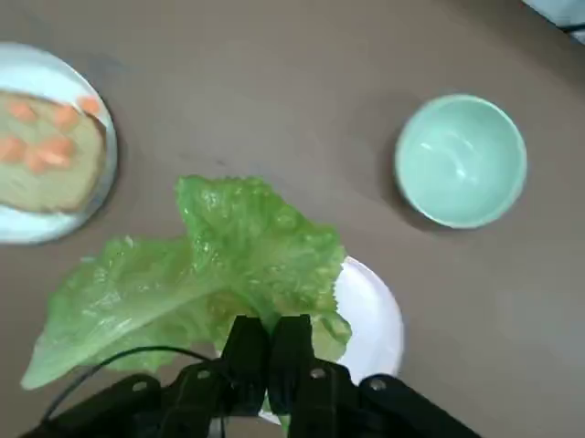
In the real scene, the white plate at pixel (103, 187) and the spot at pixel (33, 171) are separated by 6.1 cm, point to point.
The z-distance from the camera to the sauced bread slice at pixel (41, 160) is 32.7 cm.
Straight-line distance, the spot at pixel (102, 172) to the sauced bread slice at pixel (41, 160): 5.4 cm.
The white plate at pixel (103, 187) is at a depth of 34.4 cm.
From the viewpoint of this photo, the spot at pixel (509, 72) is 37.5 cm away.
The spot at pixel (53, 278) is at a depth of 35.7 cm.
